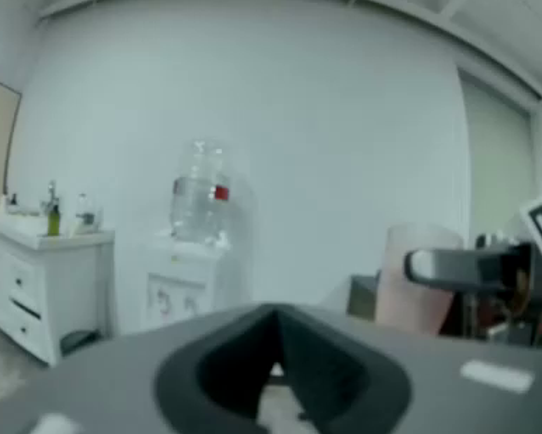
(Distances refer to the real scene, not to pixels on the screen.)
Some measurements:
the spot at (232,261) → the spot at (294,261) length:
13.0 inches
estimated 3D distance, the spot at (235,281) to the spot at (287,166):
27.0 inches
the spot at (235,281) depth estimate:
44.1 inches
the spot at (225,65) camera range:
44.1 inches
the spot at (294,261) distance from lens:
44.5 inches
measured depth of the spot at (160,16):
43.2 inches
